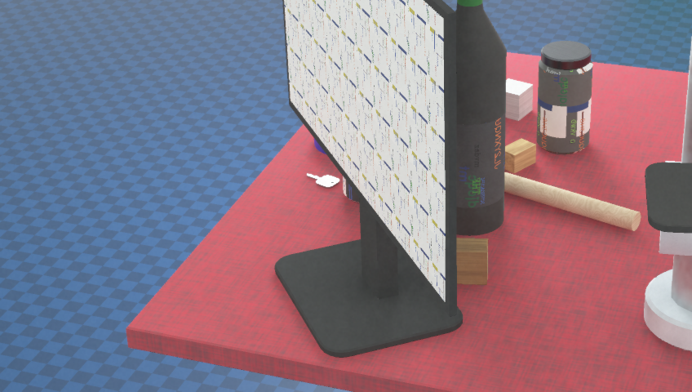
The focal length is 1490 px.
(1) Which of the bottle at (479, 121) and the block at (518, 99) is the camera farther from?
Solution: the block
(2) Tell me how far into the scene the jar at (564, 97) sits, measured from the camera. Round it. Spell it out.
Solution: one hundred ninety-nine centimetres
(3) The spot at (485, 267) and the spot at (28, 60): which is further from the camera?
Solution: the spot at (28, 60)
